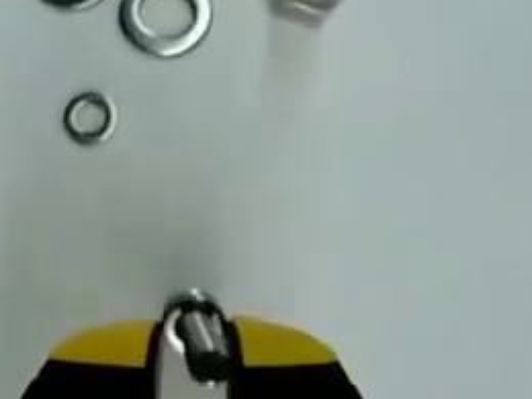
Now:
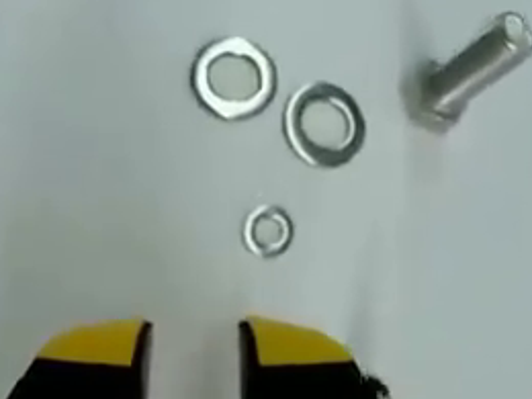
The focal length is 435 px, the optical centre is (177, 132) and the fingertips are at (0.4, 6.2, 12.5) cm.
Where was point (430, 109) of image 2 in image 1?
out of view
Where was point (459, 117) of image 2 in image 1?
[332, 8]
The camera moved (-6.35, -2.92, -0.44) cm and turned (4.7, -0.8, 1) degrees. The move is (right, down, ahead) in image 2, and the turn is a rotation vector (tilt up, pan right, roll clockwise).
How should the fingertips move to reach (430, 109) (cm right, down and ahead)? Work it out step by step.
In image 1: out of view, so can't triangulate
Estimated depth ≈ 16.5 cm
Right of the camera ≈ 10.9 cm
Down from the camera ≈ -1.0 cm
From the fingertips = (right, down, depth) - fingertips = (10.9, -1.0, 16.5) - (0.4, 6.2, 12.5) = (10.5, -7.2, 4.0) cm
Between the fingers? no
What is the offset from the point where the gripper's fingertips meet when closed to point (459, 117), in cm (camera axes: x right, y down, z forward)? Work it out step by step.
In image 1: (332, 8)
Lens distortion: too large to triangulate
Estimated depth ≈ 16.4 cm
Right of the camera ≈ 12.5 cm
Down from the camera ≈ -0.7 cm
From the fingertips = (right, down, depth) - fingertips = (12.5, -0.7, 16.4) - (0.4, 6.2, 12.5) = (12.1, -6.9, 3.9) cm
Between the fingers? no
